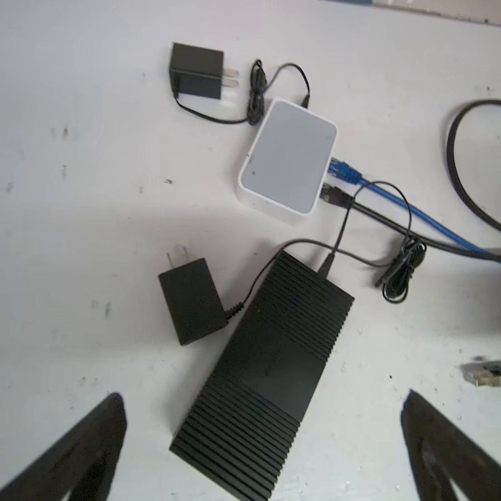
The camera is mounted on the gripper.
Prompt: From the white box at (x=287, y=155), in which camera directions and by how much does the black switch at (x=295, y=312) lie? Left/right, up/down, forward/back please. Measure in metres. Positive means right and up and forward.
Response: 0.002, -0.120, -0.047

Prompt: Which way does the white box at (x=287, y=155) have to go in the picture to reach the power adapter? Up or down?
Response: down

Prompt: To reach the power adapter, which way would the white box at (x=287, y=155) need to slide across the image, right or left?
Response: left

